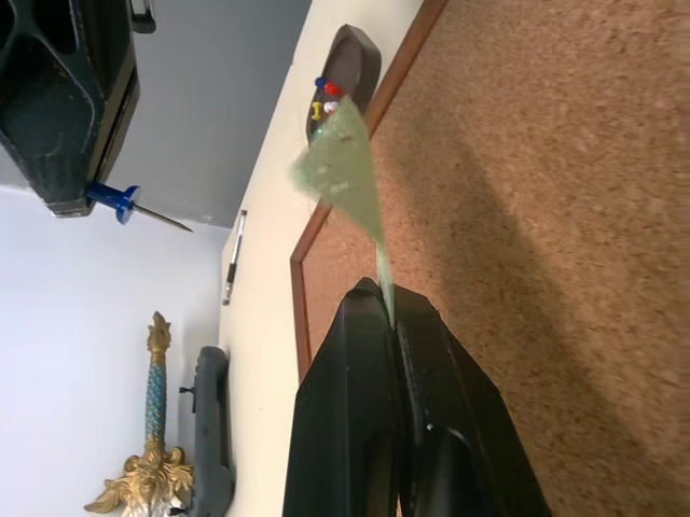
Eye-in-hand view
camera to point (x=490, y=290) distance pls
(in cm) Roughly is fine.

13 cm

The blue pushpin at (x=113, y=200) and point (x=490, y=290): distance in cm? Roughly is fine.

10 cm

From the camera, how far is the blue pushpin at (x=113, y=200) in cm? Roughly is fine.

8 cm

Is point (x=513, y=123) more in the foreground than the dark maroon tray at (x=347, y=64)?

Yes

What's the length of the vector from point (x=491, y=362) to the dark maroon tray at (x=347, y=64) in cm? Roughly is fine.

24 cm

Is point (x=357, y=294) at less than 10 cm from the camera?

Yes

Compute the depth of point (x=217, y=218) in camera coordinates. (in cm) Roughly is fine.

83 cm

